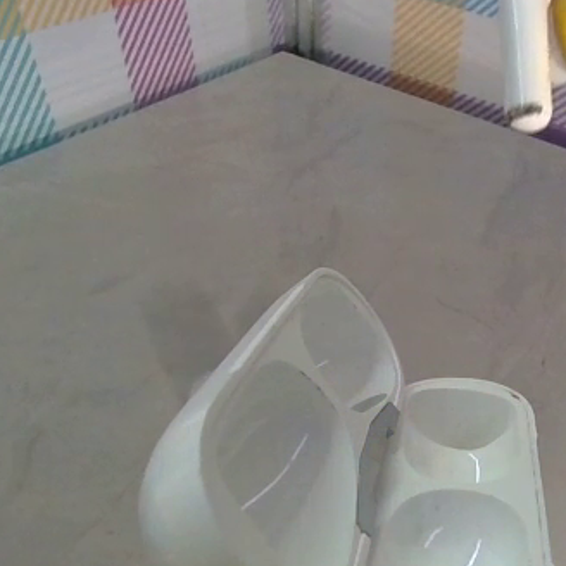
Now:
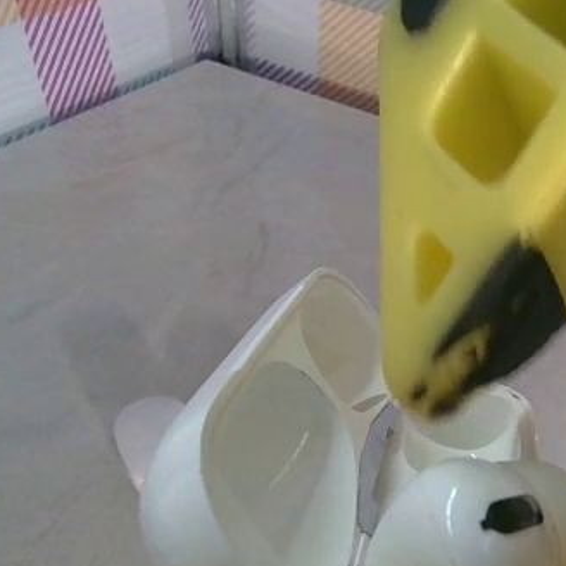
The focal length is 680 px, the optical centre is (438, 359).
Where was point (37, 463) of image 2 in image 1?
[114, 427]
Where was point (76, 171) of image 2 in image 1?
[157, 154]
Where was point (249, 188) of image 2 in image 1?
[321, 175]
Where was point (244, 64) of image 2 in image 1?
[318, 57]
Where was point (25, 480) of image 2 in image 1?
[103, 443]
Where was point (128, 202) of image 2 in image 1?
[205, 184]
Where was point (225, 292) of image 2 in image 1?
[296, 273]
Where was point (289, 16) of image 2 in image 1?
[364, 9]
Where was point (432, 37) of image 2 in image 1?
out of view
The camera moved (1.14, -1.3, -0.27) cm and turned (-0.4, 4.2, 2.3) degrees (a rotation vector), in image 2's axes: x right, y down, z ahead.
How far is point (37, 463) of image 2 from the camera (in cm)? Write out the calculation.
In image 1: (114, 427)
Lens distortion: too large to triangulate
Depth by eye ≈ 35.6 cm
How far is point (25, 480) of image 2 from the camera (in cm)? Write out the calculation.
In image 1: (103, 443)
Lens distortion: too large to triangulate
Depth by eye ≈ 34.7 cm
